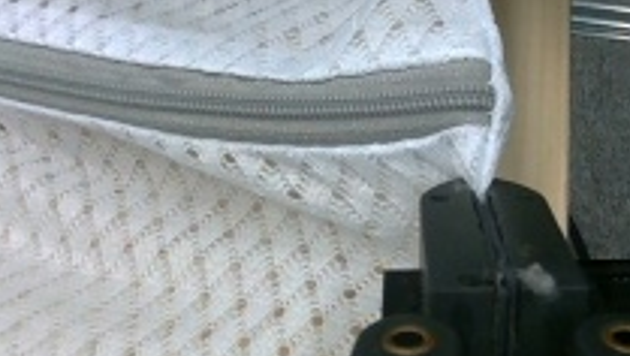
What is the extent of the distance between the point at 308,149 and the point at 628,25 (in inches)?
44.73

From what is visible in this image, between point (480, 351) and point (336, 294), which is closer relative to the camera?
point (480, 351)

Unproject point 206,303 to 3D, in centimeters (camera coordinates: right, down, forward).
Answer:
(-2.0, 2.4, 13.1)

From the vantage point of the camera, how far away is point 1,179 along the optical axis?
0.538 ft

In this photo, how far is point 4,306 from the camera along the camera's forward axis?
139 millimetres

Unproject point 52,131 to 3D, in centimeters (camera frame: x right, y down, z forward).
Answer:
(-6.0, -1.1, 16.5)

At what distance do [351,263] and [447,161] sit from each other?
0.092 ft

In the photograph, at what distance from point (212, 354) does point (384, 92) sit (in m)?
0.06

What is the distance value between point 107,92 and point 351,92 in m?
0.06

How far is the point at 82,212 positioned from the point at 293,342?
61mm

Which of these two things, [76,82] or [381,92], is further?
[76,82]

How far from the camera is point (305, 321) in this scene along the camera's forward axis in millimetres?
124

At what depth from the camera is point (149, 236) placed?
14.6cm

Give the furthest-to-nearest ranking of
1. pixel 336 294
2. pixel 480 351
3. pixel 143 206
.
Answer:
pixel 143 206 → pixel 336 294 → pixel 480 351

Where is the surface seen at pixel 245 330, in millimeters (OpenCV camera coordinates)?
(-12, 28, 125)

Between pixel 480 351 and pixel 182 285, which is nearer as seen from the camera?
pixel 480 351

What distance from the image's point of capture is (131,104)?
156mm

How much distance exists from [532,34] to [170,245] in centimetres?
11.2

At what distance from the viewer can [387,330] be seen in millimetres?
71

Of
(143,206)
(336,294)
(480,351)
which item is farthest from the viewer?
(143,206)

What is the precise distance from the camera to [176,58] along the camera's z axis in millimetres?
161

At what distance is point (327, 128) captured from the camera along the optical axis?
138mm

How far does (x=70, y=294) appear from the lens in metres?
0.14
